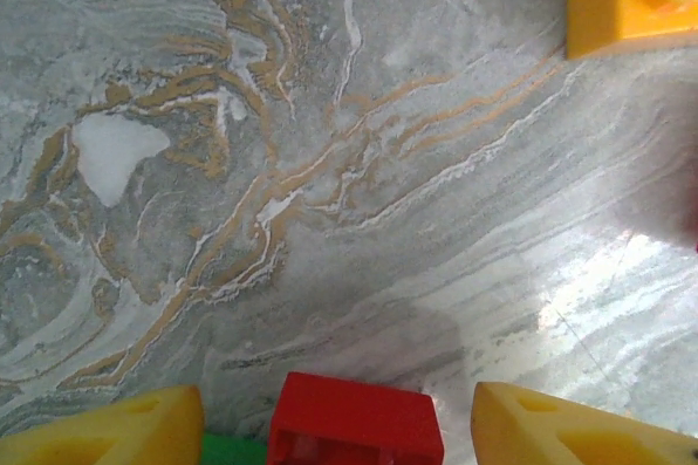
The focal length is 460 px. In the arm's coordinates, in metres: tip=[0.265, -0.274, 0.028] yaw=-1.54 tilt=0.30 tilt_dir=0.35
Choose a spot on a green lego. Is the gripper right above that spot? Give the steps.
Green lego: at (233, 464)
Going straight down, the gripper lands at: (335, 410)
Offset right in the picture ≈ -0.024 m
Offset up in the picture ≈ -0.016 m
Picture right, in the arm's axes = (cos(yaw), sin(yaw)) = (cos(-1.54), sin(-1.54)) = (0.031, -1.000)
Picture up, in the arm's axes = (-sin(yaw), cos(yaw)) = (1.000, 0.031)
Move = offset right × picture right + offset up × picture up = -0.024 × (0.031, -1.000) + (-0.016) × (1.000, 0.031) = (-0.017, 0.024) m
New position = tip + move = (0.265, -0.274) + (-0.017, 0.024) = (0.248, -0.250) m
Length of the move = √((-0.017)² + 0.024²) = 0.029 m
Lined up (within 0.02 m)? 0.029 ≥ 0.02, so no
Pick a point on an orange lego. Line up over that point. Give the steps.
Orange lego: at (631, 2)
Going straight down, the gripper lands at: (335, 410)
Offset right in the picture ≈ 0.045 m
Offset up in the picture ≈ 0.073 m
Picture right, in the arm's axes = (cos(yaw), sin(yaw)) = (cos(-1.54), sin(-1.54)) = (0.031, -1.000)
Picture up, in the arm's axes = (-sin(yaw), cos(yaw)) = (1.000, 0.031)
Move = offset right × picture right + offset up × picture up = 0.045 × (0.031, -1.000) + 0.073 × (1.000, 0.031) = (0.074, -0.043) m
New position = tip + move = (0.265, -0.274) + (0.074, -0.043) = (0.339, -0.317) m
Length of the move = √(0.074² + (-0.043)²) = 0.086 m
Lined up to begin with (within 0.02 m)? 0.086 ≥ 0.02, so no
